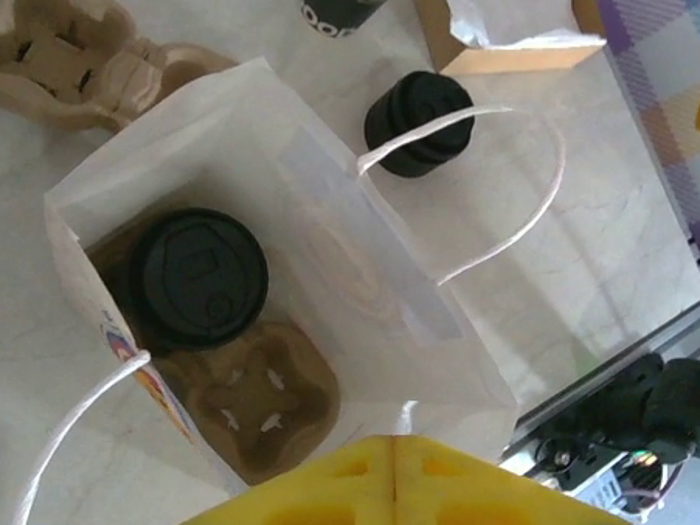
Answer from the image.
1. Distance of the takeout coffee at (199,274) from the lens? A rough figure will do.
374 mm.
2. Length of the straight line joining the brown cardboard carrier at (255,399) and the white paper bag at (353,253)? A rough figure will do.
217 mm.
3. what is distance of the surface at (292,135) to the camera
A rough figure will do.
301 mm.
4. I'd like to know which is nearer the camera: the surface at (585,409) or the surface at (194,278).
The surface at (194,278).
5. Camera distance of the brown cardboard carrier at (255,399)? A rough figure will do.
509 mm.
